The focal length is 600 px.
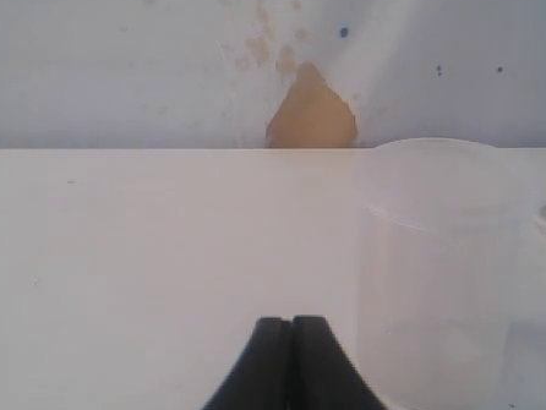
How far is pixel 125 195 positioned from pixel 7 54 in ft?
0.625

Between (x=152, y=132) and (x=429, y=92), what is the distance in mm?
288

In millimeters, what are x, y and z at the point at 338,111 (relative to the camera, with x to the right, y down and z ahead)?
(68, -96, 618)

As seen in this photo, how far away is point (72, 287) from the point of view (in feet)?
1.372

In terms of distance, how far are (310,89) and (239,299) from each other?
277mm

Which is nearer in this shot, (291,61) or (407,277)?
(407,277)

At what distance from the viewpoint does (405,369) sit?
0.313m

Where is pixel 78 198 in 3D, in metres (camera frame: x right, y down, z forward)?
(-0.171, -0.006, 0.535)

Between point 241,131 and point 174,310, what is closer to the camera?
point 174,310

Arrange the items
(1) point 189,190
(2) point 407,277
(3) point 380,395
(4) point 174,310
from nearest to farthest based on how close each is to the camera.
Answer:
(2) point 407,277 → (3) point 380,395 → (4) point 174,310 → (1) point 189,190

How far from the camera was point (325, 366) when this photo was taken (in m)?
0.094

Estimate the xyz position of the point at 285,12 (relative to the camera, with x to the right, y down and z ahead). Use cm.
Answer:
(1.2, -18.3, 57.0)

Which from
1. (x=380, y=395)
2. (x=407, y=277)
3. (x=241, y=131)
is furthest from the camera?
(x=241, y=131)

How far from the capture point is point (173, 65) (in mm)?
594

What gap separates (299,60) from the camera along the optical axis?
0.592m

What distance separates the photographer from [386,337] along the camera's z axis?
0.310m

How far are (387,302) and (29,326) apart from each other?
8.86 inches

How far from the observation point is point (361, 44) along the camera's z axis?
58.6cm

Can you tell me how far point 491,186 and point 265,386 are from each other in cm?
22.4

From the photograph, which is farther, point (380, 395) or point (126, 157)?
point (126, 157)

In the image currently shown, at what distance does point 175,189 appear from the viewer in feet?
1.814

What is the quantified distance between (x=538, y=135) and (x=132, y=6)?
0.432m

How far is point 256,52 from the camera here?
588 millimetres
